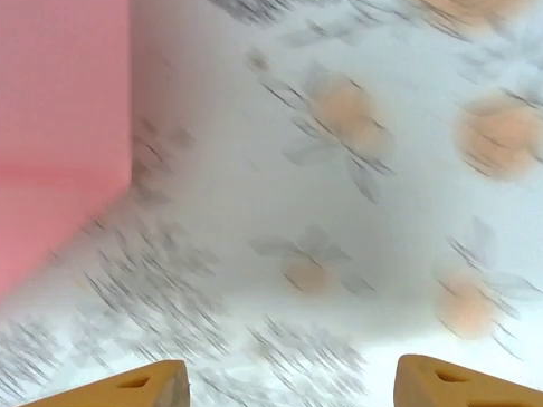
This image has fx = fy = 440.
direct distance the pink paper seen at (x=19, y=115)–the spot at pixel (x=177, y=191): 0.045 metres
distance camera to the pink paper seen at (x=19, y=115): 0.114 metres
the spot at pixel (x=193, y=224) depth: 0.114 metres
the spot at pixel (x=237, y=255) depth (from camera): 0.114 metres
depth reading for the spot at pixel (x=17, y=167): 0.116 metres
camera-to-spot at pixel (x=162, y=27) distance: 0.107 metres
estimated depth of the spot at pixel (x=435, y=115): 0.103 metres
